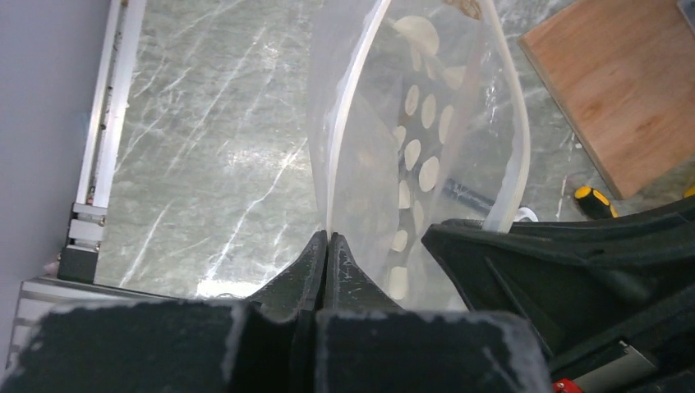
- How far away does the surface at (557, 271) sit from the point where this was shot in cm?
- approximately 14.4 centimeters
- What's the range from the camera to the surface at (582, 139) in cm?
- approximately 40.5 centimeters
- Say the depth of the surface at (553, 315). In cm, please.
- approximately 14.9 centimeters
- Estimate depth: the surface at (567, 342). In cm, please.
- approximately 14.5 centimeters
- I want to know how far the surface at (567, 342) is from the surface at (582, 139). In cm, please.
- approximately 34.0 centimeters
- how far the surface at (553, 315) from the surface at (557, 271)
In cm, please.
- approximately 2.0 centimeters
- What depth would a depth sensor at the camera report for the surface at (268, 273) in cm?
- approximately 39.4 centimeters
- Estimate how far from the lens the surface at (235, 69) is. In cm, please.
- approximately 39.0 centimeters
